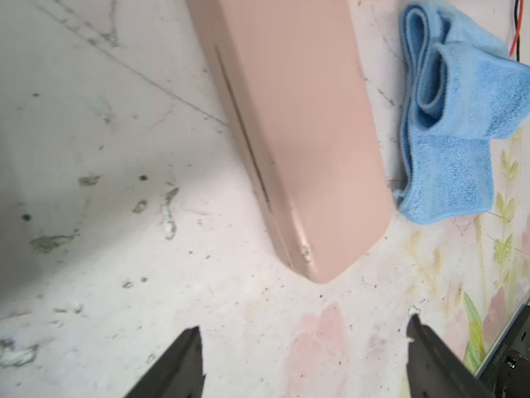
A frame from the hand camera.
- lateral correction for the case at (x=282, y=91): Left
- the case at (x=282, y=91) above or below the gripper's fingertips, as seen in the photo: Above
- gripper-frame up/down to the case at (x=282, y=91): Up: 6 cm
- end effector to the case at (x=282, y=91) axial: 7 cm
